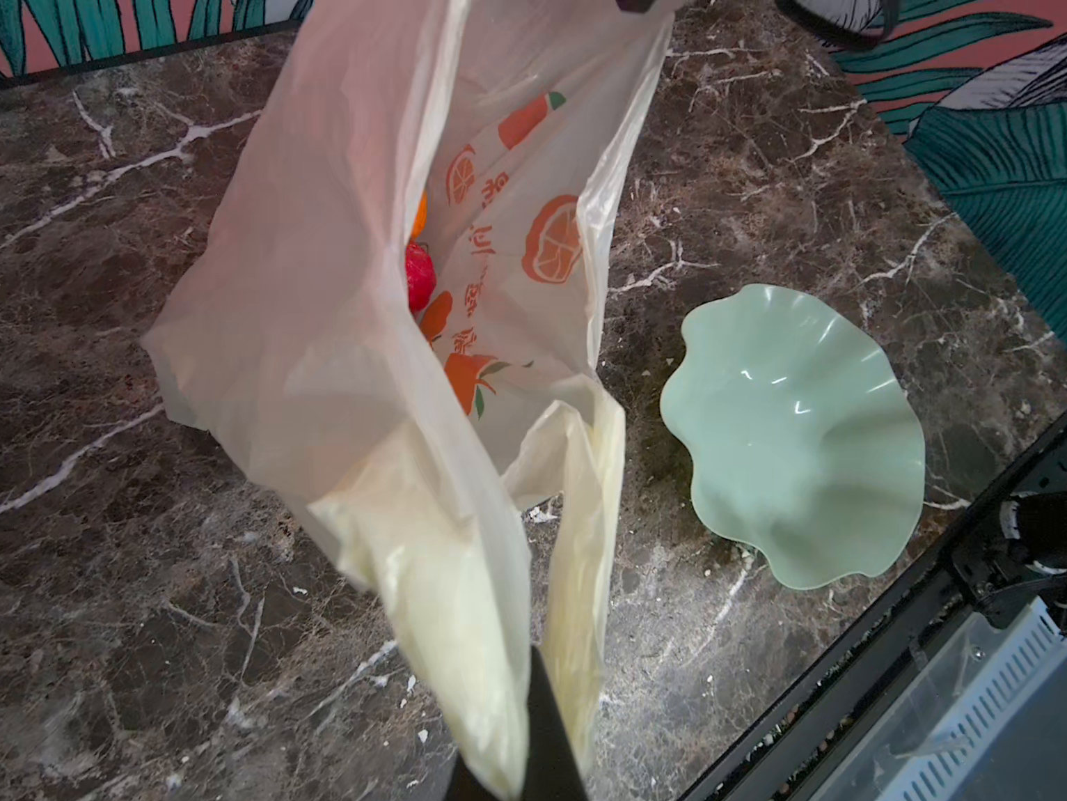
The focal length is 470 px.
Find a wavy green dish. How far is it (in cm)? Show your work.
Pixel: (788, 413)
Edge pixels: (694, 472), (905, 397)
Size in pixels = √((905 - 694)² + (472 - 397)²) = 224 px
Physical size ≈ 18.7 cm
Distance from the camera = focal length · physical size / size in pixels = 470 · 18.7 / 224 = 39.2 cm
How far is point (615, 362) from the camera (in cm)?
41.7
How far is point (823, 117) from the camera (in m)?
0.577
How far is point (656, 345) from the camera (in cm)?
43.2
